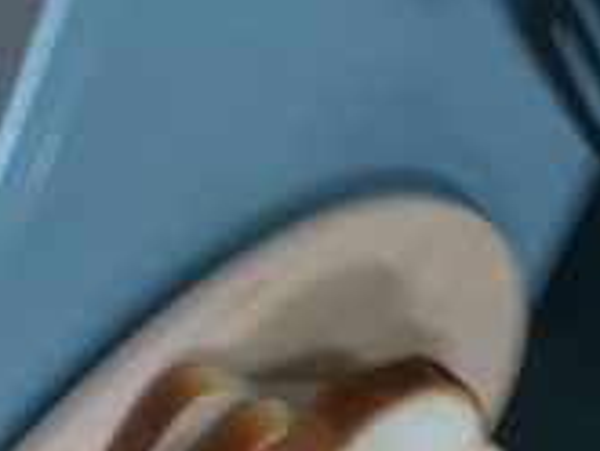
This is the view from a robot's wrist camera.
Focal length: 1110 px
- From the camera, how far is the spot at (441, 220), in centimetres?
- 29.2 cm
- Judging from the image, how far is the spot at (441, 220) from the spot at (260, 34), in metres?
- 0.072 m
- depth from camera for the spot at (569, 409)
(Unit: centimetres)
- 51.1 cm
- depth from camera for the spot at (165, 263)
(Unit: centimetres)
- 26.8 cm
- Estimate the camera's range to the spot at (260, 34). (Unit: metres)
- 0.258 m
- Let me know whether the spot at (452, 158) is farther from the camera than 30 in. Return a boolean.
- False
